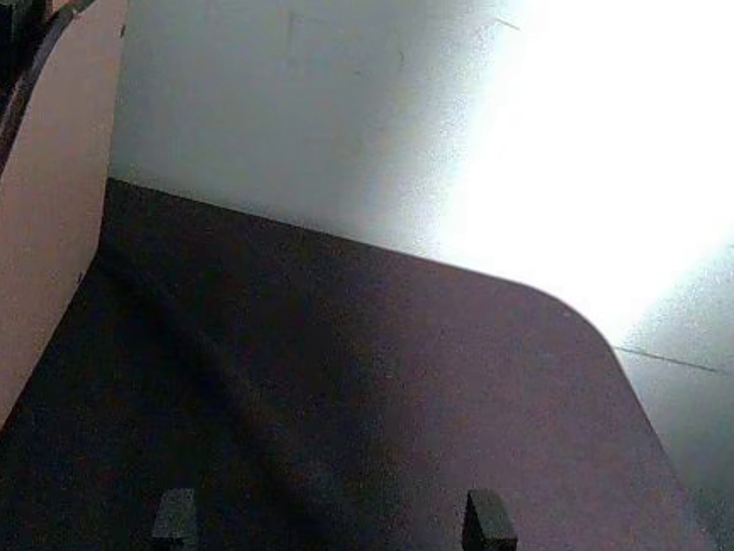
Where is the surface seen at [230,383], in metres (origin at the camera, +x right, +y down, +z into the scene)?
(-0.059, 0.047, 0.284)

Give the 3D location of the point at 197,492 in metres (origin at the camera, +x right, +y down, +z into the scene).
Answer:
(-0.062, 0.080, 0.239)

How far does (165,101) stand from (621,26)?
251 millimetres

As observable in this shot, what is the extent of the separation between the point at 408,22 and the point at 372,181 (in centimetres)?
9.4

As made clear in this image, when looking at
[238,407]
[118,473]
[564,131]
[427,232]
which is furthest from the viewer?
[427,232]

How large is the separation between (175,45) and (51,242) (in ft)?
0.543

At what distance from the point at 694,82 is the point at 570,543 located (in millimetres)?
263

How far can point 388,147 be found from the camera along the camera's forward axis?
40.2cm

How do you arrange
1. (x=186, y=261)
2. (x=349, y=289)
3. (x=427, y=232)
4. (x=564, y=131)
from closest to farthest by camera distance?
(x=186, y=261), (x=349, y=289), (x=564, y=131), (x=427, y=232)

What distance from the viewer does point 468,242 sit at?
44.3 centimetres

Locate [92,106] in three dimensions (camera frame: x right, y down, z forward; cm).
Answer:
(-10.4, -6.5, 24.8)

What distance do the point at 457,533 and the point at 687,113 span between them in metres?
0.279

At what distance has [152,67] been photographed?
0.363 metres

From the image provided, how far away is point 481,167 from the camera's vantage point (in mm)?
415

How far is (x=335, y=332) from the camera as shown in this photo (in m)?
0.340

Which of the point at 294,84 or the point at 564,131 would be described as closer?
the point at 294,84

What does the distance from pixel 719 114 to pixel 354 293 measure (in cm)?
23.6

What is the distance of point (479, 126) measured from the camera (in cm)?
39.9

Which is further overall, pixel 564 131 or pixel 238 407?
pixel 564 131

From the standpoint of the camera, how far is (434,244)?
1.446 ft

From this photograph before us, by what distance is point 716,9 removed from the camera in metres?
0.373

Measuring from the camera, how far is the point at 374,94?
383 mm

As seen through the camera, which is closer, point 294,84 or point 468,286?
point 294,84
